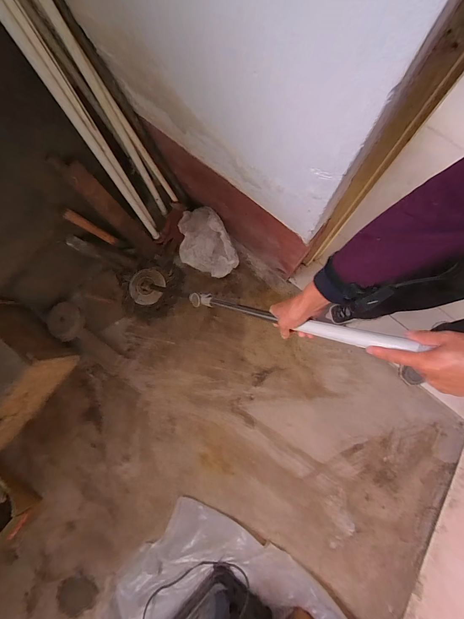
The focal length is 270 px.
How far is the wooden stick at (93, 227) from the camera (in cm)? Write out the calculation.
Edge pixels: (64, 212), (118, 243)
Physical size ≈ 22.7 cm
Apparent size = sqrt((118 - 64)^2 + (243 - 212)^2) = 62 px
Distance from the camera = focal length * physical size / apparent size = 270 * 22.7 / 62 = 98.9 cm
